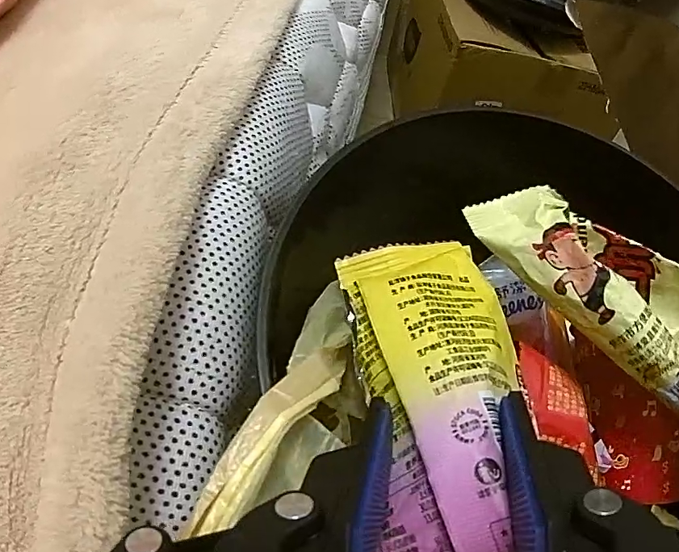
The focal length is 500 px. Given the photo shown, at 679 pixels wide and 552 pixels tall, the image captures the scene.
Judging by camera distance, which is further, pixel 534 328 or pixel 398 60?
pixel 398 60

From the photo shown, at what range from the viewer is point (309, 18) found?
0.712 ft

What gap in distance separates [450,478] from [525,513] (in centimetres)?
2.5

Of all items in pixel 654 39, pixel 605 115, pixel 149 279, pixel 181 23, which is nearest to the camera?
pixel 149 279

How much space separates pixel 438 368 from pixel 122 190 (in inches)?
3.77

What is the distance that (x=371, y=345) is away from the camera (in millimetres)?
126

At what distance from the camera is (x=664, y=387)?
5.40 inches

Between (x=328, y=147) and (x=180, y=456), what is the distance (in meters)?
0.169

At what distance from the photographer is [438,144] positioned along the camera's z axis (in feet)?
0.648

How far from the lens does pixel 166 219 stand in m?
0.122

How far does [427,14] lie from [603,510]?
81.7 centimetres

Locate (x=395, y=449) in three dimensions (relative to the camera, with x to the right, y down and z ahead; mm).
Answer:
(12, 40, 109)

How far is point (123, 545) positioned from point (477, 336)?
3.74 inches

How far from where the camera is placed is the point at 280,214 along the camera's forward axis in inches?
7.02

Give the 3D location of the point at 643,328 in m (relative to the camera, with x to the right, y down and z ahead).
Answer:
(0.098, 0.017, 0.139)

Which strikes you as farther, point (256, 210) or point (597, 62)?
point (597, 62)

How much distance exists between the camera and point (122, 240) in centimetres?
11.5

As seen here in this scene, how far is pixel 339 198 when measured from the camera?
173 mm

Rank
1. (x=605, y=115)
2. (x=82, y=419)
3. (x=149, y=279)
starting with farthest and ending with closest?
(x=605, y=115) → (x=149, y=279) → (x=82, y=419)

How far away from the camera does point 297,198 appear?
6.16 inches

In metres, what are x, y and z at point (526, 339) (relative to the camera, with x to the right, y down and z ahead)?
(0.066, 0.023, 0.168)
